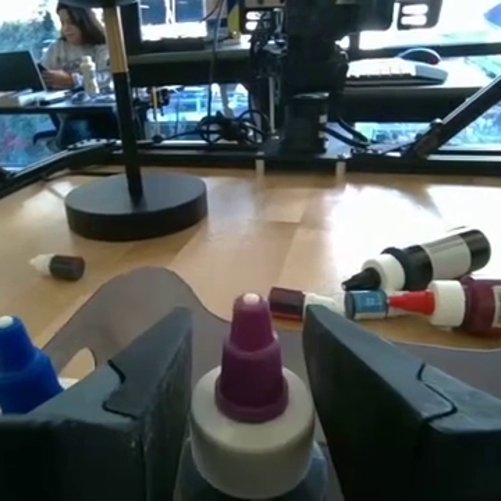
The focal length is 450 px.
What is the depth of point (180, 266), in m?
0.387
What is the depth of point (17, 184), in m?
0.629
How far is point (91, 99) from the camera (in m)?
2.060
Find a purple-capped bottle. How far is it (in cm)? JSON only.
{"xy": [251, 397], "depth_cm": 8.7}
